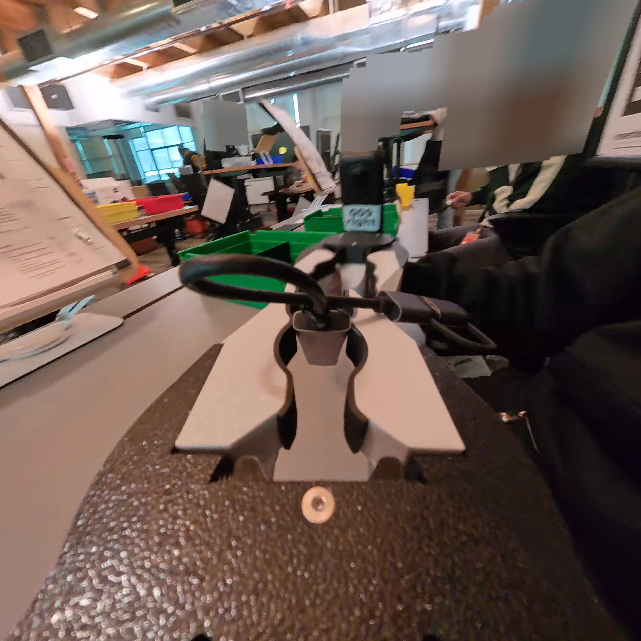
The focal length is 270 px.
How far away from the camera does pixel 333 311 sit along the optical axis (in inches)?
4.19

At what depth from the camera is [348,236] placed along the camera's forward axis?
294 millimetres

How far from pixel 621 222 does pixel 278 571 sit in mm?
366

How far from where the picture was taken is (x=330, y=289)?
28.4cm

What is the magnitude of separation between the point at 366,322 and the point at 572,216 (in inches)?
37.99

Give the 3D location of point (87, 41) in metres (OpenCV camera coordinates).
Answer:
(-3.022, -3.630, 3.495)

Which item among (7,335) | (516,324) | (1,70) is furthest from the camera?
(1,70)

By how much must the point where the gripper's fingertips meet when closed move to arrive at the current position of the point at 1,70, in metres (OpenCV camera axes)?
(-4.809, -3.749, 3.898)

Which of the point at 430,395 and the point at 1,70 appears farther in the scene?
the point at 1,70

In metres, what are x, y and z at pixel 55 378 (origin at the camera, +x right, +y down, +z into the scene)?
(-0.392, 0.086, 0.398)

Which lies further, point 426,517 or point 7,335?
point 7,335

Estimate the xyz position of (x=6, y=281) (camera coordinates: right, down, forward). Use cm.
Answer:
(-43.3, -5.4, 37.1)

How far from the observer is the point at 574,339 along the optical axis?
0.931 ft

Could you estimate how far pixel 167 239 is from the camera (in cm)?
239.5

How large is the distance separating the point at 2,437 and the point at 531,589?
19.07 inches

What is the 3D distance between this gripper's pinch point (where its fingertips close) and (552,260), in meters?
0.285

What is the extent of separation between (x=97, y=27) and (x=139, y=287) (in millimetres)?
5005

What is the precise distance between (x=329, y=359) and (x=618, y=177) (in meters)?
0.992

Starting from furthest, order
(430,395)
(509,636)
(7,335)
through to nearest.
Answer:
(7,335), (430,395), (509,636)

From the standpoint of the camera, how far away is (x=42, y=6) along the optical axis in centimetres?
400.0

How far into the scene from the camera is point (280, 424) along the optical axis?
7.0 centimetres

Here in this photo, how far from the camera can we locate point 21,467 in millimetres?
269

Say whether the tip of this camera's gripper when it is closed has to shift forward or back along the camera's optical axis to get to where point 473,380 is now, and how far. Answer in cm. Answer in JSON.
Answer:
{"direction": "forward", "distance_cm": 17.8}

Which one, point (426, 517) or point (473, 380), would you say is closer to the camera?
point (426, 517)

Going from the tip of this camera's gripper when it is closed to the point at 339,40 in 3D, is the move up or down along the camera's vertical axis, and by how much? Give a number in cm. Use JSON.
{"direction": "up", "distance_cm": 473.6}

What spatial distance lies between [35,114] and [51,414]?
7.806m

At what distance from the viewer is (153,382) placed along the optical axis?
36.6 centimetres
